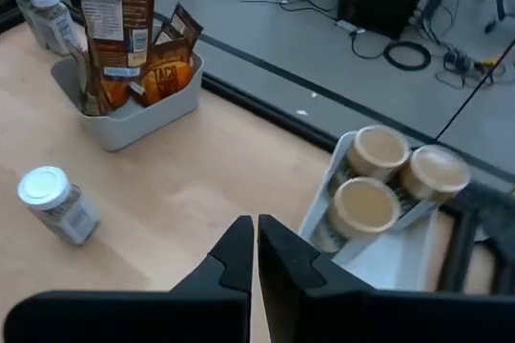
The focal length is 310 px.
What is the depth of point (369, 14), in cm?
208.1
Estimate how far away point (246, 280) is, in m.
0.062
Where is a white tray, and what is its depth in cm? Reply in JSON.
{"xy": [386, 261], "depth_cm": 37.4}
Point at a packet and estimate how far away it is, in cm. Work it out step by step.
Pixel: (117, 18)
Edge pixels: (92, 40), (150, 40)
Span in the image = 150 - 92 = 58 px
True span ≈ 6.7 cm
Depth = focal length × true span / span in the image = 310 × 6.7 / 58 = 35.8 cm
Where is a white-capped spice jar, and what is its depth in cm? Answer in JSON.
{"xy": [53, 199], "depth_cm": 29.5}
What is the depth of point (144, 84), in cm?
44.9
